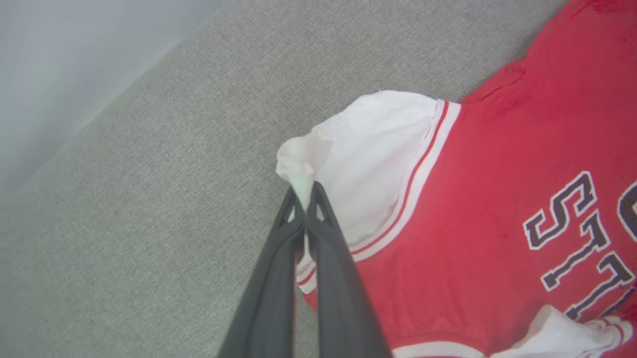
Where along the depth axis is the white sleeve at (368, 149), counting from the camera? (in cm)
17.5 centimeters
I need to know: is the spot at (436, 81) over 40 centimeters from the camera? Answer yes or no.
no
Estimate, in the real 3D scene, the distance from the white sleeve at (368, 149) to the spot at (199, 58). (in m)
0.173 meters
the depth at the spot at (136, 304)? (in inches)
7.1 inches
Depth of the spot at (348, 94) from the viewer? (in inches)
7.8 inches
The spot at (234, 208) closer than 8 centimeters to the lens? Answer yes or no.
no
